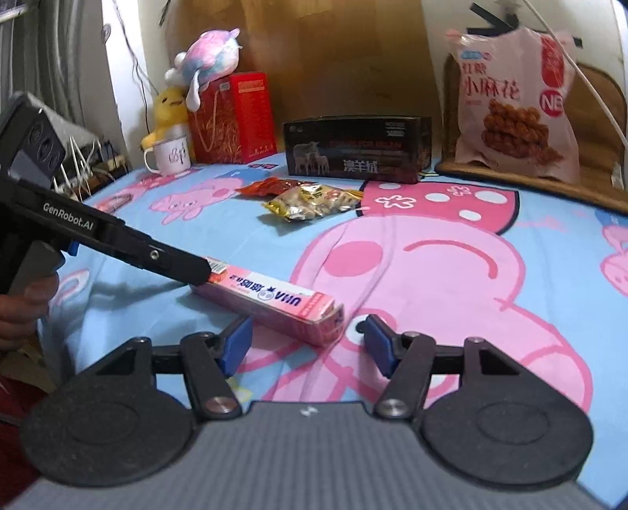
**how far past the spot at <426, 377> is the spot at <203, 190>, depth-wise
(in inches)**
15.0 in

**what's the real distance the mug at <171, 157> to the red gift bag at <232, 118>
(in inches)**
7.1 in

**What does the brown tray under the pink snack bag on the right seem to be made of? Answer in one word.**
Wood

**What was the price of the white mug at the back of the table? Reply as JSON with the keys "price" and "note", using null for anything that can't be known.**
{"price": null, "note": "The price of the mug can't be told from the photo."}

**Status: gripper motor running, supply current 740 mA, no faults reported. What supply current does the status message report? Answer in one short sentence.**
The reported supply current is 740 mA.

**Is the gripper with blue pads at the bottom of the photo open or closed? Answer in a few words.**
It is open.

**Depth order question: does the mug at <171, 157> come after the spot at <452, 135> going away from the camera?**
Yep

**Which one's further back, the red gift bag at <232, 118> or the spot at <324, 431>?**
The red gift bag at <232, 118>

